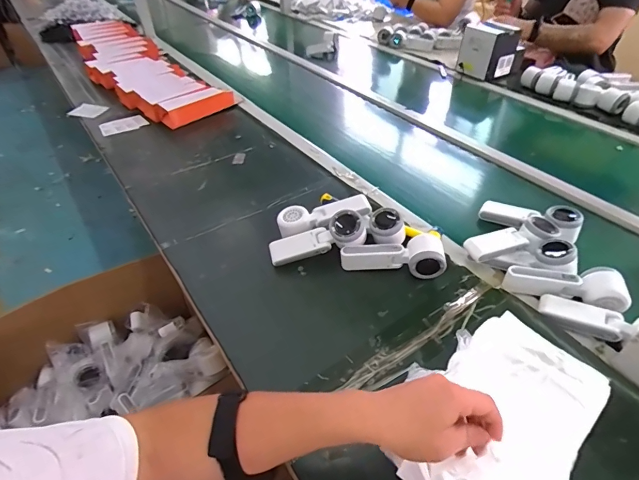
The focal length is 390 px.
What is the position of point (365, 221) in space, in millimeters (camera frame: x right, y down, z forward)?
(82, -34, 701)

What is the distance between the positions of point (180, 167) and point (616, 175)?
1.89 meters

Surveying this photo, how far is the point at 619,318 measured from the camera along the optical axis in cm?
55.1

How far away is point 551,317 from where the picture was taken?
575 mm

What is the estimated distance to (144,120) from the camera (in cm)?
112.3

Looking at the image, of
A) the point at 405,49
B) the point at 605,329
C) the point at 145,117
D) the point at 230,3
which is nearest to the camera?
the point at 605,329

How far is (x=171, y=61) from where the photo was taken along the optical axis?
1423mm

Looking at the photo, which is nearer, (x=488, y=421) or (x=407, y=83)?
(x=488, y=421)

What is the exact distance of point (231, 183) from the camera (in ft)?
2.92

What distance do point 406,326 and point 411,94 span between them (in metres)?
1.84

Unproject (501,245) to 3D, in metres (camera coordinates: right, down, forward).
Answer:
(0.300, 0.009, 0.650)

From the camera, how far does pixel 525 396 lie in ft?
1.48

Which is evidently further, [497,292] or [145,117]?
[145,117]

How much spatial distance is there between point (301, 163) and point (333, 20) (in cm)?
126.8

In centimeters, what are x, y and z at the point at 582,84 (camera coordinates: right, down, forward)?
(76.6, -45.3, 114.5)

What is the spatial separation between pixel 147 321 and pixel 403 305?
0.61 meters

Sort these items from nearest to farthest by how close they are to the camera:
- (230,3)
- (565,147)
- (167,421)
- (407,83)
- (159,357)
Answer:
(167,421) < (159,357) < (565,147) < (407,83) < (230,3)

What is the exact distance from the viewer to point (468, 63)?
1.29m

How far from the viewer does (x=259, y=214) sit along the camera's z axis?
793 mm

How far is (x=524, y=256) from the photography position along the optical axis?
67.6 centimetres

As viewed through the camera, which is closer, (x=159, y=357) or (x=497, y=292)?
(x=497, y=292)

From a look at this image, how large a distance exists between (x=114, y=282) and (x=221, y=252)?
0.32 m
